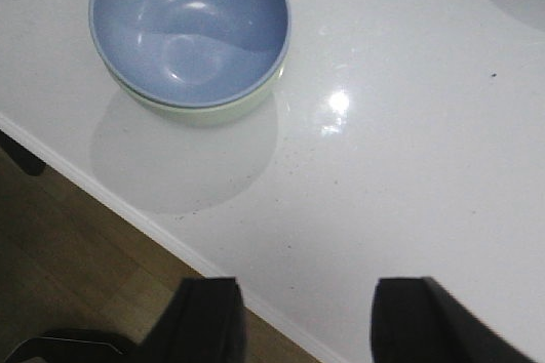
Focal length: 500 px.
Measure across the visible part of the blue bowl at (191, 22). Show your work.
Real span ≈ 13.2 cm
Edges: (90, 27), (288, 27)
Apparent span = 288 − 90 = 198 px
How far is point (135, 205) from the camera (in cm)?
36.7
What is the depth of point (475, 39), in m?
0.44
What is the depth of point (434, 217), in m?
0.37
